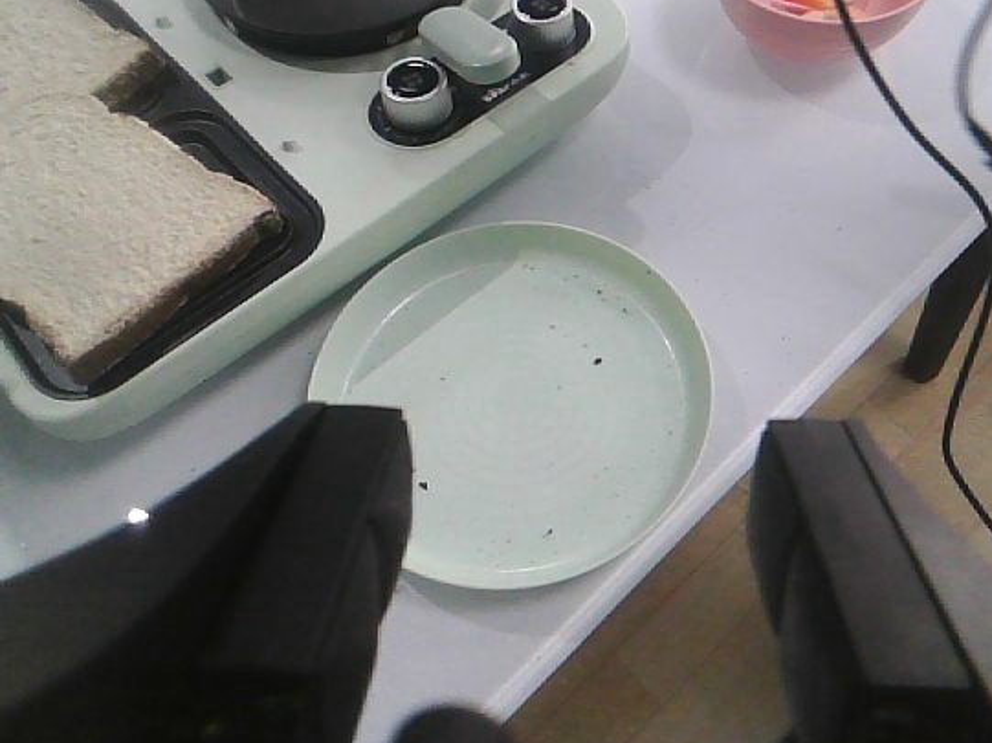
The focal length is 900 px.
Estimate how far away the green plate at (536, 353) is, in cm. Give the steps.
Physical size ≈ 17.9 cm
Edges: (435, 239), (612, 556)
Apparent size = √((612 − 435)² + (556 − 239)²) = 363 px
Distance from the camera = focal length × physical size ÷ apparent size = 900 × 17.9 ÷ 363 = 44.4 cm
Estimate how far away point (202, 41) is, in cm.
48.9
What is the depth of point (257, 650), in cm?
7.4
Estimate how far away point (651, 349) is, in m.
0.438
